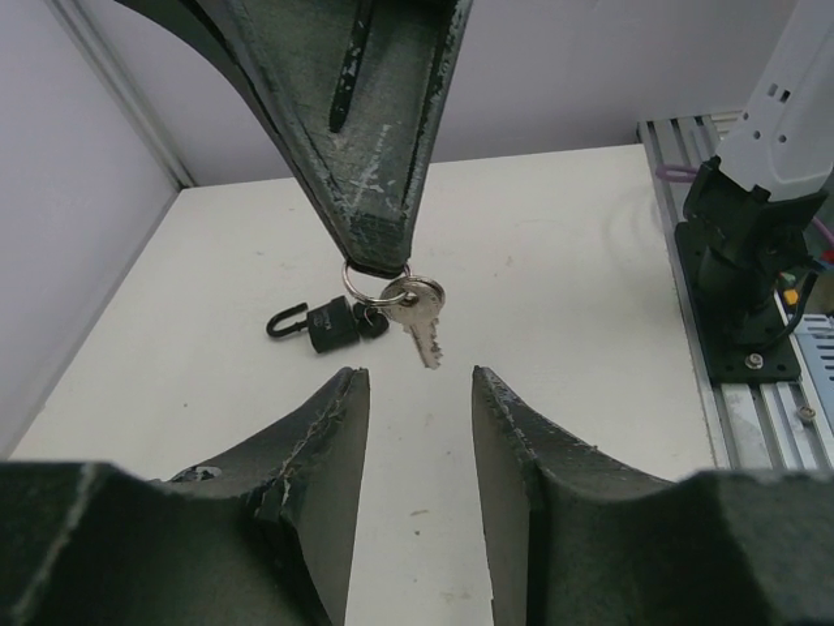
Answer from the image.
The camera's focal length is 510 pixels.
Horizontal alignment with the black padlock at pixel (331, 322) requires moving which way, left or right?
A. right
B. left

B

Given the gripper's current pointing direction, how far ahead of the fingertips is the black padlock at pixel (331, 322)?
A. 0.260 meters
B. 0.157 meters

A

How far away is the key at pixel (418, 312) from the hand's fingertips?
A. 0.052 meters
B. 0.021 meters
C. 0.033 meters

C

